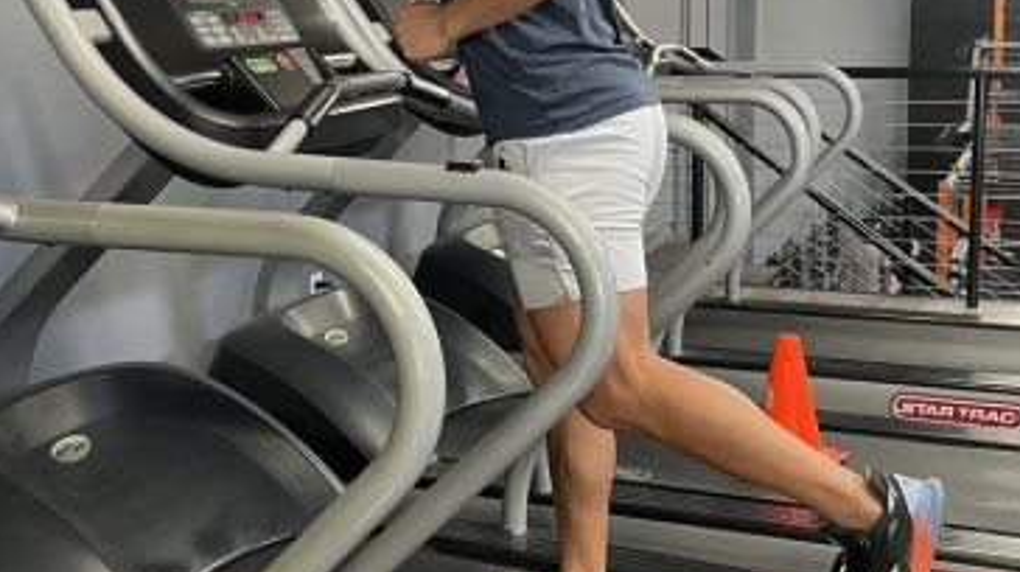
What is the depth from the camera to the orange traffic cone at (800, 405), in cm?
288.7
